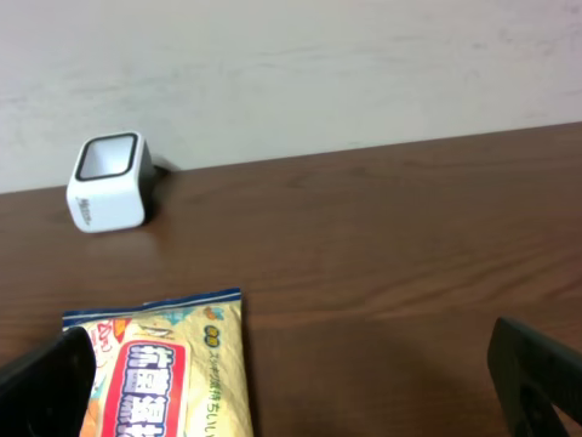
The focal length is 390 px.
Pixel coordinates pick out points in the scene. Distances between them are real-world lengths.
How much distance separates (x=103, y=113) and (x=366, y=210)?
404 mm

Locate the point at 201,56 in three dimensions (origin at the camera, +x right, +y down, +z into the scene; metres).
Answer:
(-0.122, -0.221, 0.532)

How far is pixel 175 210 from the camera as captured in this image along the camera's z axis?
0.518 m

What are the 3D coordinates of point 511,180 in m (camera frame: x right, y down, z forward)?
(0.268, -0.046, 0.481)

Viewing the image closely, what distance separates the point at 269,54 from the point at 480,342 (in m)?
0.434

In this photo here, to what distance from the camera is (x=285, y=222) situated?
460 millimetres

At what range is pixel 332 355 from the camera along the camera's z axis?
0.295 m

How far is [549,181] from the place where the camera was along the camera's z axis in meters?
0.471

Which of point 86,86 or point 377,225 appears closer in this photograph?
point 377,225

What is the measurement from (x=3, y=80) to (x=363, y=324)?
581mm

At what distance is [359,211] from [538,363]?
1.275 ft

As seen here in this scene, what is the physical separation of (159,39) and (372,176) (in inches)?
13.36

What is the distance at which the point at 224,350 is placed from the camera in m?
0.271

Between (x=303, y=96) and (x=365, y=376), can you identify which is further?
(x=303, y=96)

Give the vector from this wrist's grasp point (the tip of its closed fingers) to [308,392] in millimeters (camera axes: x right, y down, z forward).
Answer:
(14, 85, 176)

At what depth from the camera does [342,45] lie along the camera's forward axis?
53.3 centimetres

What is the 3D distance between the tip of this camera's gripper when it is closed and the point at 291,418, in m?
0.188

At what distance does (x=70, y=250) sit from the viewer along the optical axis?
46.2 cm

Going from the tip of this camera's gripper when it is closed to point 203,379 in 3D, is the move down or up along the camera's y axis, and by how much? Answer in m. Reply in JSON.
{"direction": "down", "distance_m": 0.065}

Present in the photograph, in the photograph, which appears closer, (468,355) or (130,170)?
(468,355)

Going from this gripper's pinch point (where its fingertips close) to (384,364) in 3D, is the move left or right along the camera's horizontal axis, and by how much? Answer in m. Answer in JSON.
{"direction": "right", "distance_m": 0.069}

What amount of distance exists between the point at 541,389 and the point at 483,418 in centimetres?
20.1

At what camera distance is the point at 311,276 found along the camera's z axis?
0.374m

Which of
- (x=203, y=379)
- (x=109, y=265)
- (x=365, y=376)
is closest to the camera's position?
(x=203, y=379)

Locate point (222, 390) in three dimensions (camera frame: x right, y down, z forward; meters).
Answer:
(-0.042, 0.106, 0.241)

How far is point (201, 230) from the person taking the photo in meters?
0.468

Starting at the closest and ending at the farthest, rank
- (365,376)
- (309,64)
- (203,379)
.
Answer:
1. (203,379)
2. (365,376)
3. (309,64)
